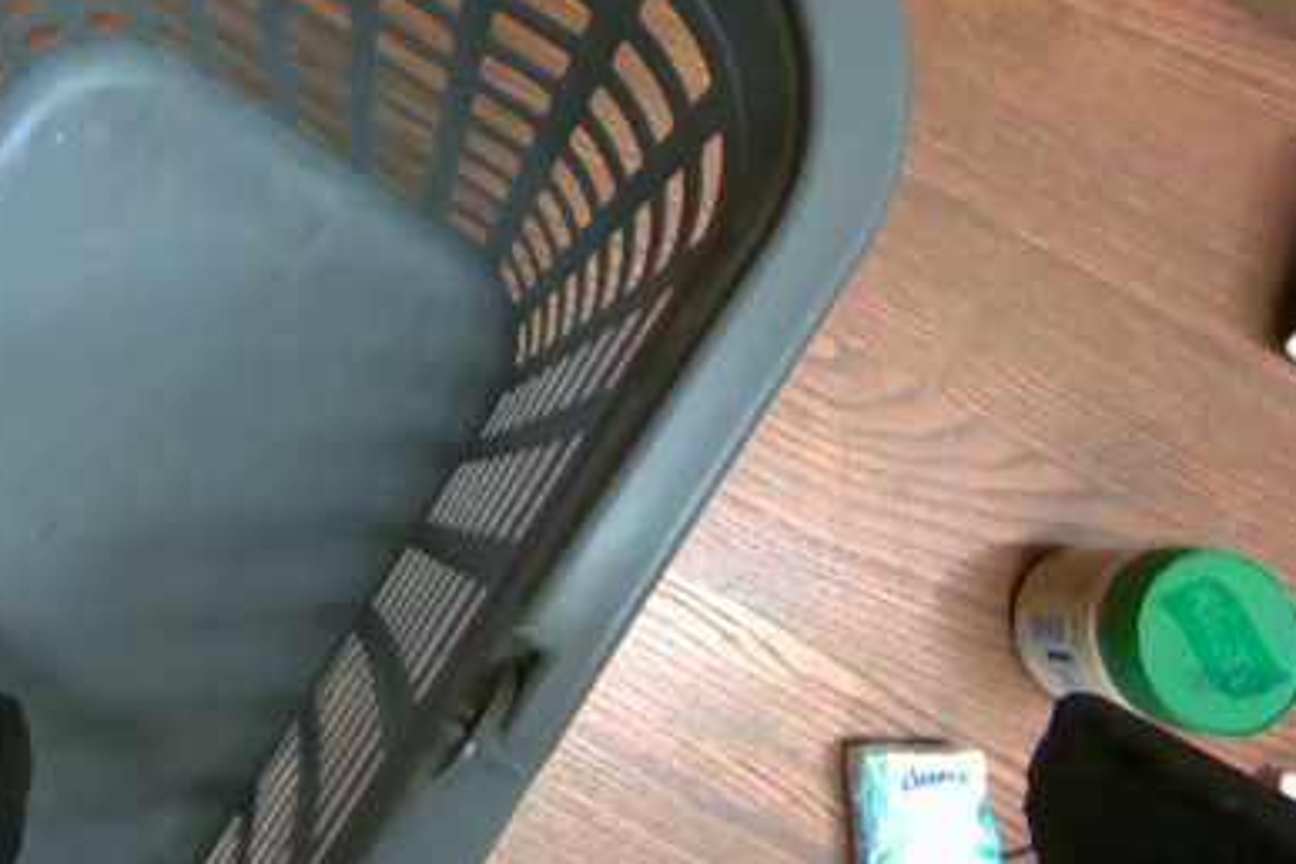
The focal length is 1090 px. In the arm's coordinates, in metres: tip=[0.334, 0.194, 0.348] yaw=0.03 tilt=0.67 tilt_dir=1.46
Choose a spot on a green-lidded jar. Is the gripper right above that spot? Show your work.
Green-lidded jar: pixel (1157, 627)
Spot straight below the gripper: (451, 664)
Gap right in the image ~ 0.261 m
Gap up in the image ~ -0.002 m
Image right, in the arm's axes = (cos(yaw), sin(yaw)) = (cos(0.03), sin(0.03)) = (1.000, 0.030)
Image up, in the arm's axes = (-sin(yaw), cos(yaw)) = (-0.030, 1.000)
Move = gap right * image right + gap up * image up = 0.261 * (1.000, 0.030) + (-0.002) * (-0.030, 1.000) = (0.261, 0.006) m
Target = tip + move = (0.334, 0.194) + (0.261, 0.006) = (0.595, 0.200) m
Distance to move = sqrt(0.261**2 + 0.006**2) = 0.261 m
Lined up (within 0.02 m)? 0.261 >= 0.02, so no
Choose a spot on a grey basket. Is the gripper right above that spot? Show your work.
Grey basket: pixel (172, 152)
Spot straight below the gripper: (451, 664)
Gap right in the image ~ -0.103 m
Gap up in the image ~ 0.178 m
Image right, in the arm's axes = (cos(yaw), sin(yaw)) = (cos(0.03), sin(0.03)) = (1.000, 0.030)
Image up, in the arm's axes = (-sin(yaw), cos(yaw)) = (-0.030, 1.000)
Move = gap right * image right + gap up * image up = -0.103 * (1.000, 0.030) + 0.178 * (-0.030, 1.000) = (-0.108, 0.175) m
Target = tip + move = (0.334, 0.194) + (-0.108, 0.175) = (0.226, 0.369) m
Distance to move = sqrt((-0.108)**2 + 0.175**2) = 0.206 m
Lined up (within 0.02 m)? 0.206 >= 0.02, so no
